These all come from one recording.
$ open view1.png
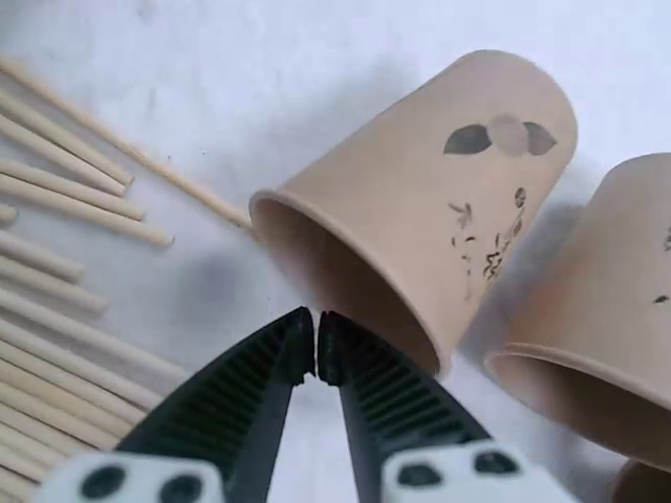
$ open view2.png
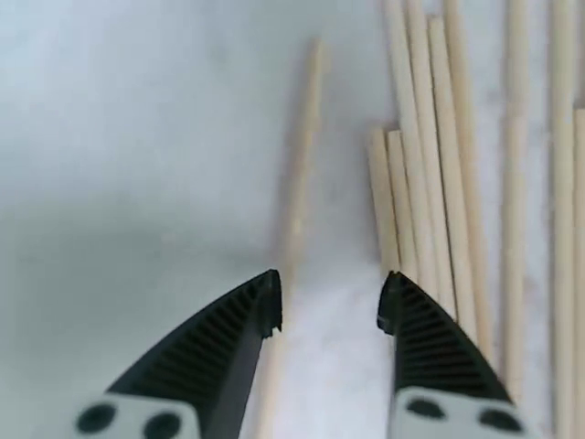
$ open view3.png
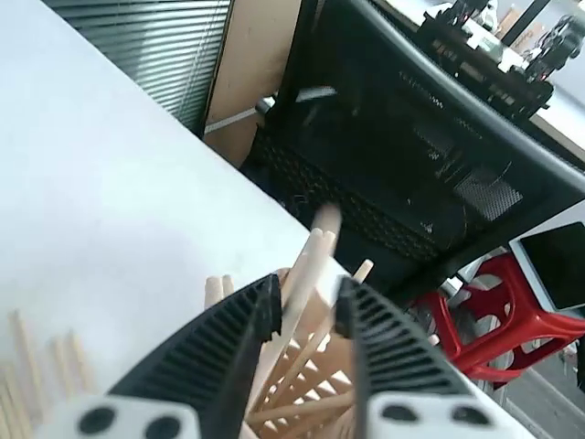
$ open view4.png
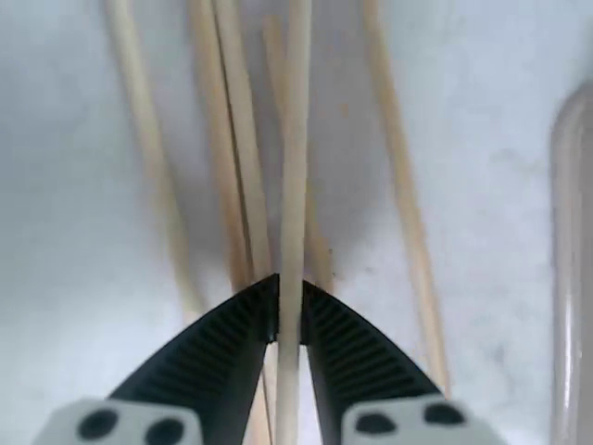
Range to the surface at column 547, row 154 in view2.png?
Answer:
14.3 cm
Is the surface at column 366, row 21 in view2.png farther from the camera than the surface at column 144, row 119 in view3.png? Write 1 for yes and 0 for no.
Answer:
0
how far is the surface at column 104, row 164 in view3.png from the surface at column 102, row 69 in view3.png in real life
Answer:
15.0 cm
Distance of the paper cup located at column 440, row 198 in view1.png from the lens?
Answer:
12.6 cm
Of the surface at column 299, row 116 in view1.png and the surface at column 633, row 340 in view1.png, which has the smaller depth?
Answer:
the surface at column 633, row 340 in view1.png
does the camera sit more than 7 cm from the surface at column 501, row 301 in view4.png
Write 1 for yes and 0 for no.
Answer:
1
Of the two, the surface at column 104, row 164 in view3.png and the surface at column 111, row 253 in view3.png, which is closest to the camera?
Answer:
the surface at column 111, row 253 in view3.png
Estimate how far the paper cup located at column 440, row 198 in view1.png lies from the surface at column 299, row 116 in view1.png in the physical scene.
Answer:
8.8 cm
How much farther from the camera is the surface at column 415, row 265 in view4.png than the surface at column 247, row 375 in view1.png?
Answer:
4.8 cm
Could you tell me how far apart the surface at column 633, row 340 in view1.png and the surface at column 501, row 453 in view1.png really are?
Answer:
6.6 cm
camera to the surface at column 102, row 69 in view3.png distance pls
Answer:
48.0 cm
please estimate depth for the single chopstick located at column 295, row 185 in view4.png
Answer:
13.2 cm
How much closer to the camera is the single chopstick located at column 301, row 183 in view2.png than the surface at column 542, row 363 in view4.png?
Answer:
3.2 cm
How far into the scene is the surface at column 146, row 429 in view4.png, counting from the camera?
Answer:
7.2 cm
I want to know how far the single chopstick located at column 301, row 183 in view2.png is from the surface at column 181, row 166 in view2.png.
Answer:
3.9 cm
